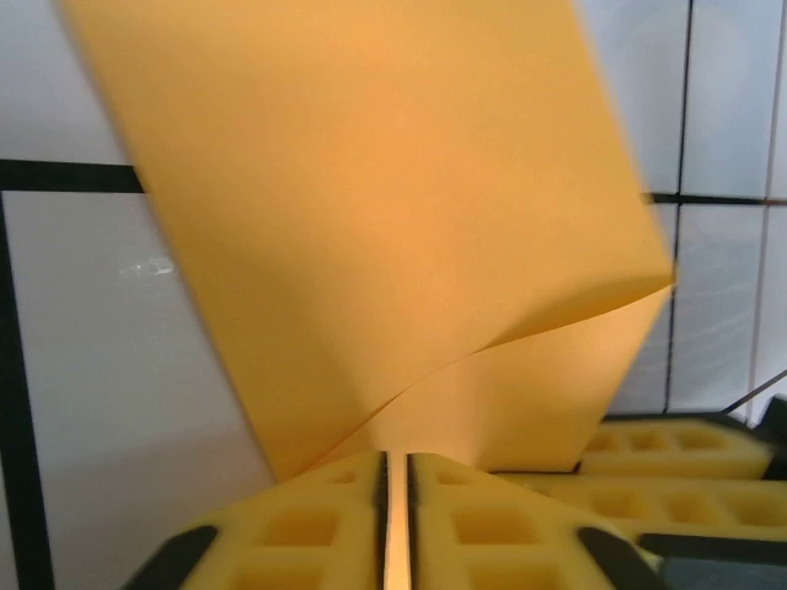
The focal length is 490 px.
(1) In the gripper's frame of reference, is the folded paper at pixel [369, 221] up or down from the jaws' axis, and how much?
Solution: 1.7 in up
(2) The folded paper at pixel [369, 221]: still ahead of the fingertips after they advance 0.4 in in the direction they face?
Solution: Yes
